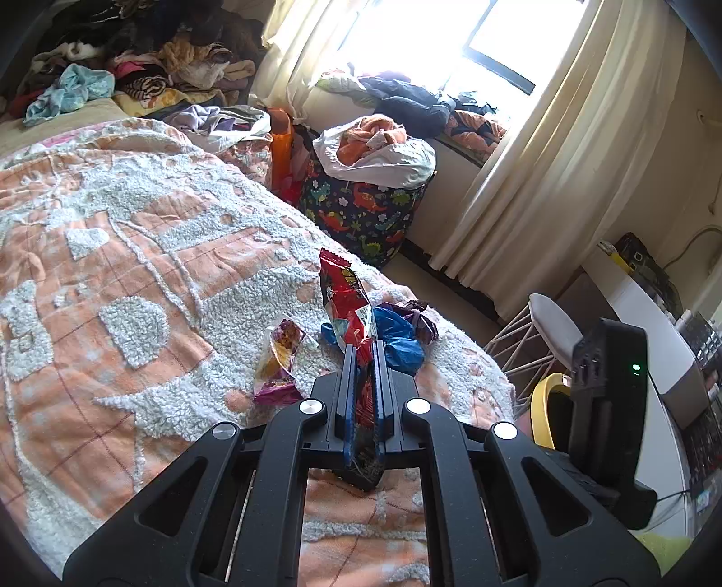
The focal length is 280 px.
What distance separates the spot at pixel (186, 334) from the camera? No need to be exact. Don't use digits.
Sixteen centimetres
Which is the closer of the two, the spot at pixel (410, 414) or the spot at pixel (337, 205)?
The spot at pixel (410, 414)
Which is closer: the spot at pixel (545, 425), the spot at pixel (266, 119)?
The spot at pixel (545, 425)
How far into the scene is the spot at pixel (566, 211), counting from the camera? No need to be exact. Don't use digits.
Ninety-seven centimetres
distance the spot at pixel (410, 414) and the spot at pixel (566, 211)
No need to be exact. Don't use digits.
One hundred thirty-five centimetres
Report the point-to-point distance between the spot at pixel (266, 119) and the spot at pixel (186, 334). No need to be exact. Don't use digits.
One hundred twenty-nine centimetres
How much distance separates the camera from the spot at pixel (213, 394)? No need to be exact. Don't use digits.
Fourteen centimetres
